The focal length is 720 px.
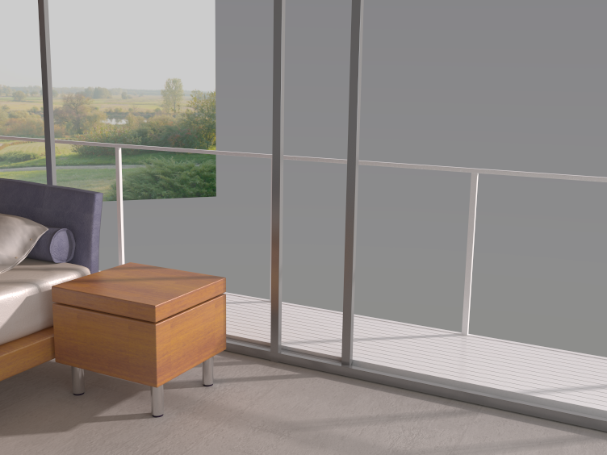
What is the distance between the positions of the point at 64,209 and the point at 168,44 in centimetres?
2080

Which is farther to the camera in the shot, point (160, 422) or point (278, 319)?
point (278, 319)

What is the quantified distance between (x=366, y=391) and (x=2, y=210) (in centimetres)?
236

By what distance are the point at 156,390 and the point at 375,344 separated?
1.36 m

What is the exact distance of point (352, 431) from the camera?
3.24 metres

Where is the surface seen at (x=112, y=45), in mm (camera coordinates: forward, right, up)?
(23013, -6116, 5834)

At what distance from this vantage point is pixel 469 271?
4.23 metres

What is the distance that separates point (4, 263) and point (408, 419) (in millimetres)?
2181

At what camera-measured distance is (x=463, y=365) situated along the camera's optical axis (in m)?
3.83

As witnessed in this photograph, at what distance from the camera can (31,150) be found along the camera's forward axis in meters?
22.7

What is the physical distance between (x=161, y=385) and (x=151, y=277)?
608mm

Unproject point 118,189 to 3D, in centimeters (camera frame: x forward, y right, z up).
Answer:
(538, -139, 28)

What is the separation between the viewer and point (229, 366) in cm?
397

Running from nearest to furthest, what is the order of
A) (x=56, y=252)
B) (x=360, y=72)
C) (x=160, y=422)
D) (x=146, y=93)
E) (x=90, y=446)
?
1. (x=90, y=446)
2. (x=160, y=422)
3. (x=360, y=72)
4. (x=56, y=252)
5. (x=146, y=93)

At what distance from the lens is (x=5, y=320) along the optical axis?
3.35m

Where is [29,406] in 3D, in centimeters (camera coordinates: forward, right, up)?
(345, -131, -86)

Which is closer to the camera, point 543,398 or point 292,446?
point 292,446

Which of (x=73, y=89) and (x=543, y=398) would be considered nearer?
(x=543, y=398)

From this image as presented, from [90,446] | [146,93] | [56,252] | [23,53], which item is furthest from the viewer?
[146,93]

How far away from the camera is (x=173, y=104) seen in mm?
24108

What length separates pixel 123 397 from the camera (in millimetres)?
3566

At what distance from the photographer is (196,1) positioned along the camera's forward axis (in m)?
23.8

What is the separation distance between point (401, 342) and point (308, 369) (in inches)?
23.5
